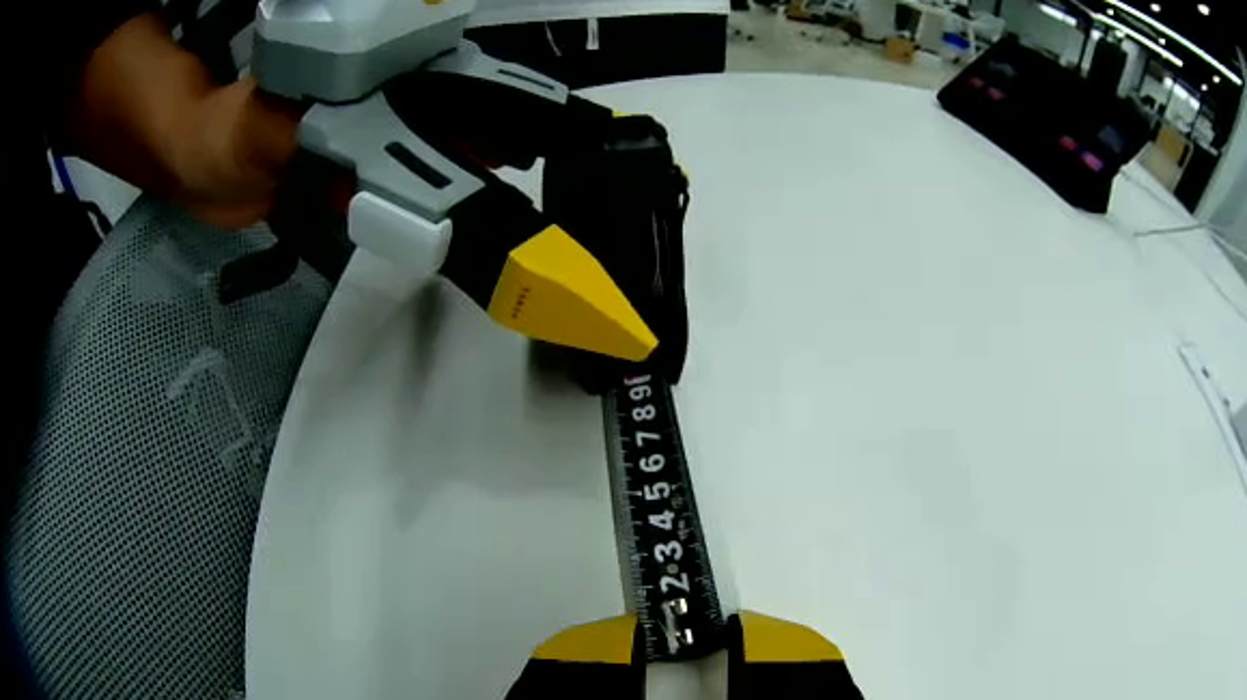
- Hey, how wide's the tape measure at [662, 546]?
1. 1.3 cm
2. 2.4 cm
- 2.
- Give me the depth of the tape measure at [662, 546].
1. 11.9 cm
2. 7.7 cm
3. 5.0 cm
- 1.
